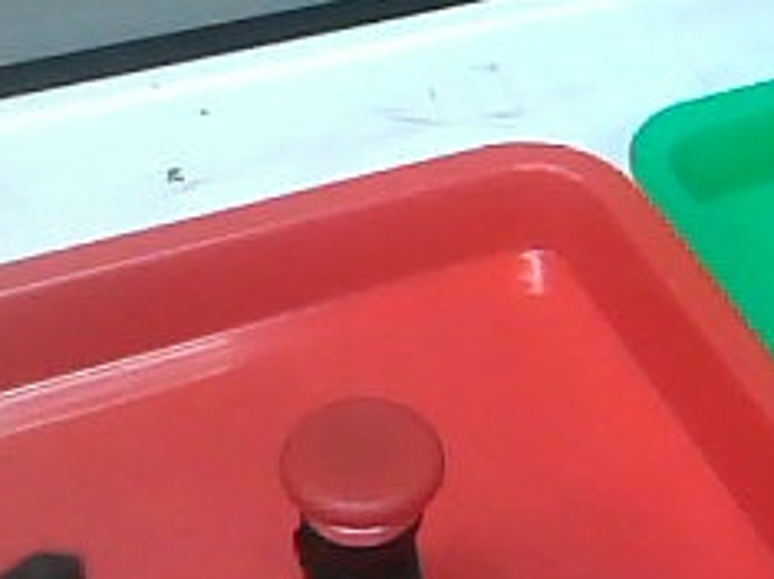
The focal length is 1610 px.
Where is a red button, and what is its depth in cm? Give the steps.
Location: (357, 455)
Edges: (308, 522), (415, 415)
Apparent size = √((415 - 308)² + (522 - 415)²) = 151 px
True size ≈ 3.6 cm
Depth = focal length · true size / apparent size = 1610 · 3.6 / 151 = 38.4 cm
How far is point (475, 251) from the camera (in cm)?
53.4
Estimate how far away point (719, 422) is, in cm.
47.6
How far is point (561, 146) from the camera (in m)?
0.54
